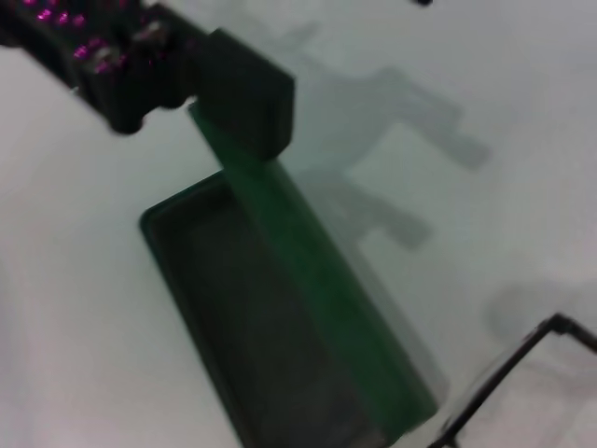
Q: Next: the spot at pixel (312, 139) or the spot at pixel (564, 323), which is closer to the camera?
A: the spot at pixel (564, 323)
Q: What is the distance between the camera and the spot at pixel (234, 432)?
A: The spot at pixel (234, 432) sits about 266 mm away.
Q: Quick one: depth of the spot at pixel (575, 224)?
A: The spot at pixel (575, 224) sits about 291 mm away.
